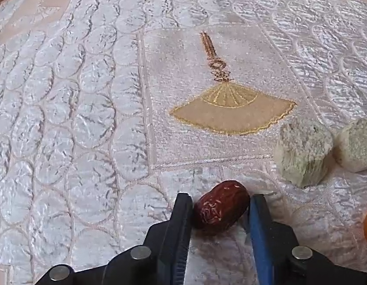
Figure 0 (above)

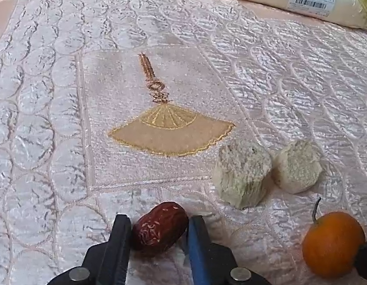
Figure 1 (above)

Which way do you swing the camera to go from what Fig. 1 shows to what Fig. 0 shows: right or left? left
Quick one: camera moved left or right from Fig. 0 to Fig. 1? right
